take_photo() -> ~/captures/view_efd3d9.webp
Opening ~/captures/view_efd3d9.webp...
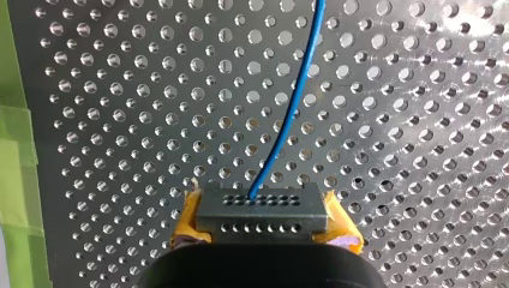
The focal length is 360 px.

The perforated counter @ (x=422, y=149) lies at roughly 10 in from the camera.
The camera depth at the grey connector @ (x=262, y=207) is 5 in.
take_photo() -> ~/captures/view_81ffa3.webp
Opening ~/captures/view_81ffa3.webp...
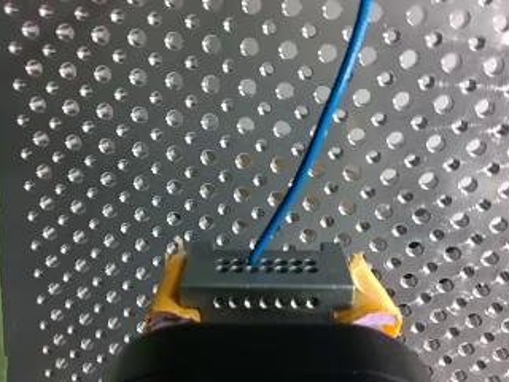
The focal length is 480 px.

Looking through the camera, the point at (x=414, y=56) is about 9 in away.
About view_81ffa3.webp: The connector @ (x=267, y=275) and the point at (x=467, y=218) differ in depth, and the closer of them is the connector @ (x=267, y=275).
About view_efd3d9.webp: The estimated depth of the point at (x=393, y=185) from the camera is 10 in.
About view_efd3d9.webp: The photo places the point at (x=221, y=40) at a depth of 10 in.
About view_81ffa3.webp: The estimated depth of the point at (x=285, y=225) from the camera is 11 in.
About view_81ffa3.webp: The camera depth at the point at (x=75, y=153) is 11 in.
